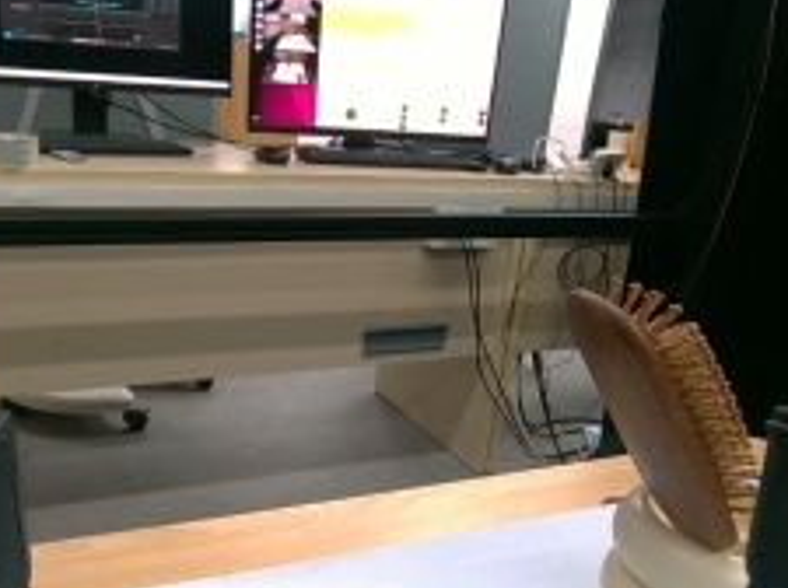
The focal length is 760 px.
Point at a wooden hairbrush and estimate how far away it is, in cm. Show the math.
Location: (646, 351)
Opposite edges: (621, 435), (727, 381)
Span in pixels = √((727 − 621)² + (435 − 381)²) = 119 px
Physical span ≈ 4.9 cm
Depth = focal length × physical span ÷ span in pixels = 760 × 4.9 ÷ 119 = 31.3 cm
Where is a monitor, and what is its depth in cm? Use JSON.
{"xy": [372, 47], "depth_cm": 172.9}
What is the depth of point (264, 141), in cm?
174.5
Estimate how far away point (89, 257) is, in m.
1.37
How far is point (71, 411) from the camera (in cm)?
195.6
